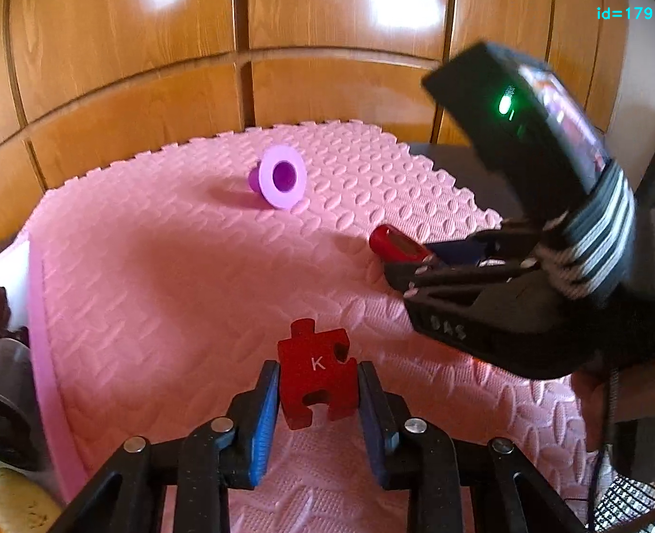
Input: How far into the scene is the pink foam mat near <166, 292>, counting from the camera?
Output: about 18.1 centimetres
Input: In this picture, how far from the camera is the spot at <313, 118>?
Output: about 46.7 centimetres
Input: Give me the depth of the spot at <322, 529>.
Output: about 8.8 centimetres
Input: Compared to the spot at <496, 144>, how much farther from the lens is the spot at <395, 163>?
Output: about 28.9 centimetres
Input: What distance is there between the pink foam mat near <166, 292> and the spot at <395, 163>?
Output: about 30.3 centimetres
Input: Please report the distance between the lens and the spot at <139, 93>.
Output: about 31.8 centimetres
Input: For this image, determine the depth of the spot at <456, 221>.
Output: about 26.9 centimetres
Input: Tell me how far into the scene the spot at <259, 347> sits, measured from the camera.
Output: about 15.7 centimetres
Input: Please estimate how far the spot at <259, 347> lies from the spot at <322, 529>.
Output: about 10.3 centimetres
